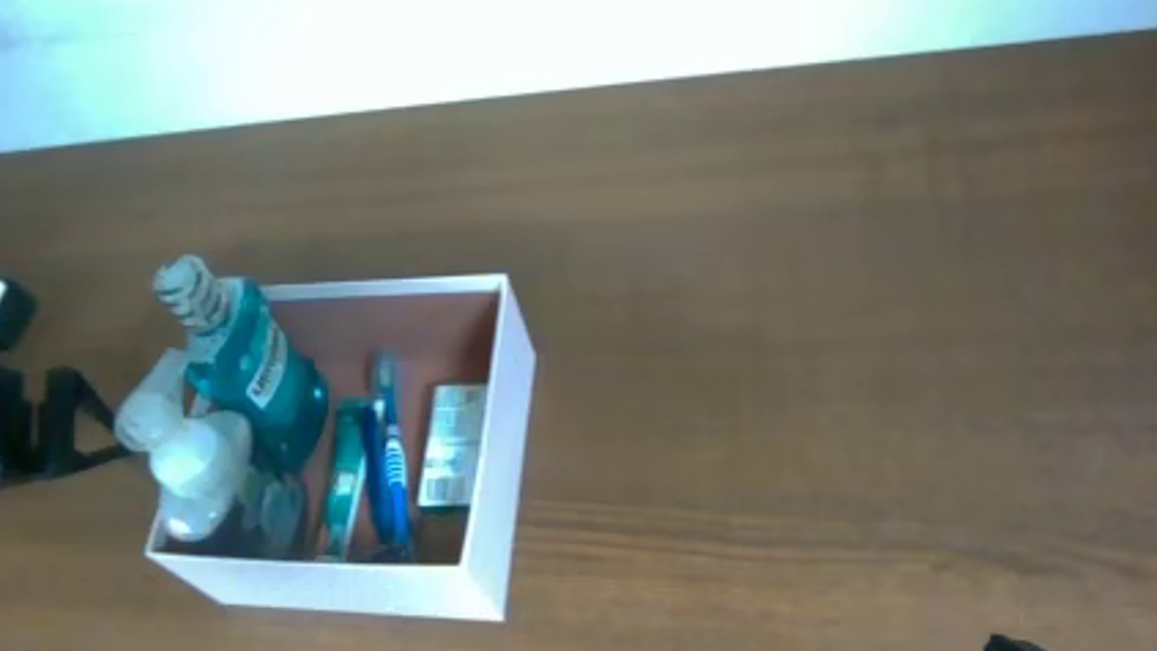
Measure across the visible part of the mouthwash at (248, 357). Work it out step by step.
Real size: about 6.7 cm
Endpoints: (198, 393), (282, 333)
Size in the image = sqrt((282 - 198)^2 + (393 - 333)^2) = 103 px
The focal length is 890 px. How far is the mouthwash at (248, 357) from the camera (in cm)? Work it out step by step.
Distance = focal length * real size / size in the image = 890 * 6.7 / 103 = 57.9 cm
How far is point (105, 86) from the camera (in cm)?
83.6
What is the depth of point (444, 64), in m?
0.764
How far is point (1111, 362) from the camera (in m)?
0.522
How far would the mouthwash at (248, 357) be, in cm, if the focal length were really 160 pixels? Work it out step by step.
Distance = focal length * real size / size in the image = 160 * 6.7 / 103 = 10.4 cm
